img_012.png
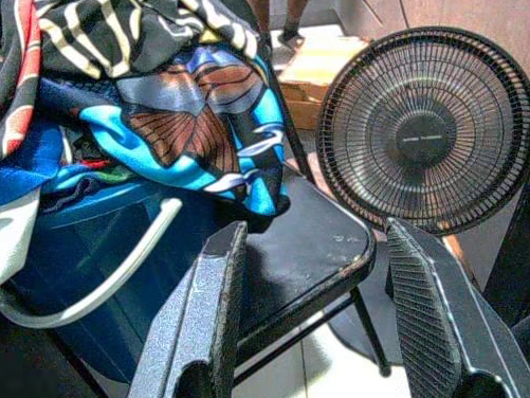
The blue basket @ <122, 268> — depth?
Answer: 31.5 centimetres, roughly.
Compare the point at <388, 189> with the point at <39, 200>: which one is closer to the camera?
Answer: The closer one is the point at <39, 200>.
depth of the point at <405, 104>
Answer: Roughly 67.4 centimetres from the viewpoint.
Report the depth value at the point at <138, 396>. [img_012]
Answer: Somewhere near 6.5 centimetres.
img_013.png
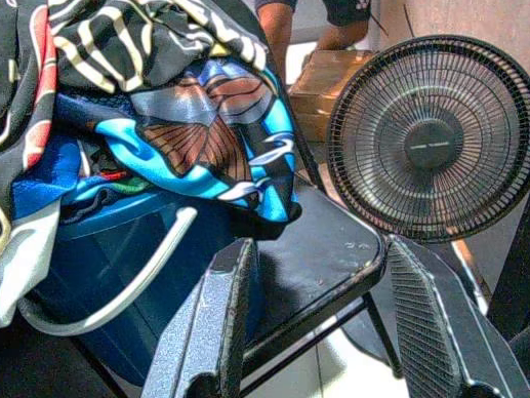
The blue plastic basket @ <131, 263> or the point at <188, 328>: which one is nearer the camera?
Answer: the point at <188, 328>
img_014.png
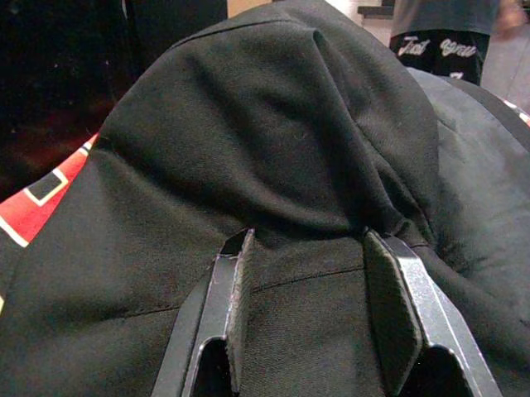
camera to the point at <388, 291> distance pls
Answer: Approximately 8.5 centimetres.
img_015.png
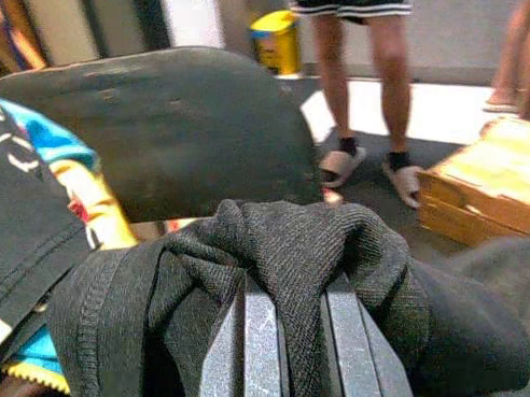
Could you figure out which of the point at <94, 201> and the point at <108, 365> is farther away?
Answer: My answer is the point at <94, 201>.
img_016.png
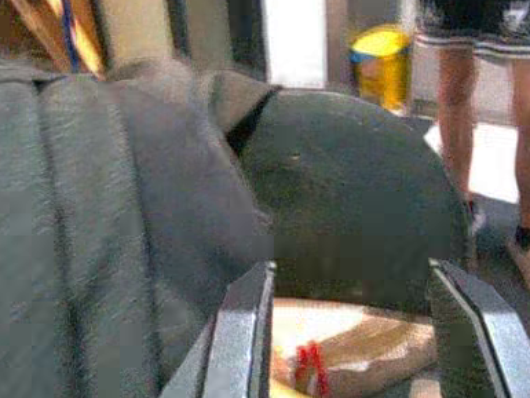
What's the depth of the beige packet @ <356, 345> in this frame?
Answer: Estimated at 93.0 centimetres.
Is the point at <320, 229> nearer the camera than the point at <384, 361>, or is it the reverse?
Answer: the point at <320, 229>
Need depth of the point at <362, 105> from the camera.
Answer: Around 39.9 centimetres.
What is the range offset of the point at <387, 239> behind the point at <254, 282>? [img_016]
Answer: My estimate is 30.3 centimetres.
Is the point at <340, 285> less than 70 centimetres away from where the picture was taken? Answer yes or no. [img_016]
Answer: Yes
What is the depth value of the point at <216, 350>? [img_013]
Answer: 7.1 centimetres, roughly.
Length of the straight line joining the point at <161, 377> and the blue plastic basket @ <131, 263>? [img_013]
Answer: Approximately 27.7 centimetres.
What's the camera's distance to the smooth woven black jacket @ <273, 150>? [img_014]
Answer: Somewhere near 10.4 centimetres.
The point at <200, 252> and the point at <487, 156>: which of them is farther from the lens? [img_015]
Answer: The more distant is the point at <487, 156>.
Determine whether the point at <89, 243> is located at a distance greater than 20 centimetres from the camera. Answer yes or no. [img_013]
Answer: Yes
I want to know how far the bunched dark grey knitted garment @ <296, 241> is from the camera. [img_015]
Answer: I'd estimate 9.5 centimetres.
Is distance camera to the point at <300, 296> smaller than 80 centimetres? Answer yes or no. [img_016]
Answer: Yes
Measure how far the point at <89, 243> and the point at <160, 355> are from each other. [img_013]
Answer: Estimated: 26.2 centimetres.
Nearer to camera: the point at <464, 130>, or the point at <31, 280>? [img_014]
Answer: The point at <31, 280>, by the look of it.
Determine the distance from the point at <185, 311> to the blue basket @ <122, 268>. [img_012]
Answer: 25.6 centimetres or so.
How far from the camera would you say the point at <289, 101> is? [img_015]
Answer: Roughly 42.2 centimetres.
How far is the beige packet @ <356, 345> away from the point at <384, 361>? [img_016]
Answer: Around 6.2 centimetres, point to point.
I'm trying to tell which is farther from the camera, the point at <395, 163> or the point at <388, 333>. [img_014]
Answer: The point at <395, 163>, it's more distant.
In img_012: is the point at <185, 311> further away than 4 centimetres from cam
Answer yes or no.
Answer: Yes
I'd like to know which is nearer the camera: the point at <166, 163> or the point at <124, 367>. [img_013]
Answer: The point at <166, 163> is closest.
